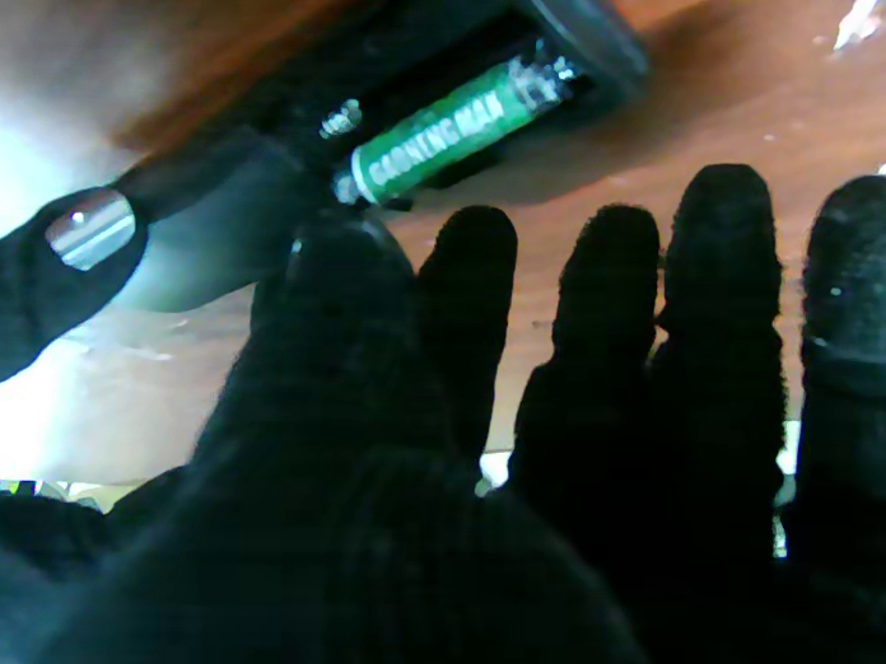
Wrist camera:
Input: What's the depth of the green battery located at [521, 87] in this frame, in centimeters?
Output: Estimated at 10.9 centimetres.
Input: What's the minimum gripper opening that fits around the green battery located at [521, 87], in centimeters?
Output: 1.1 centimetres or so.
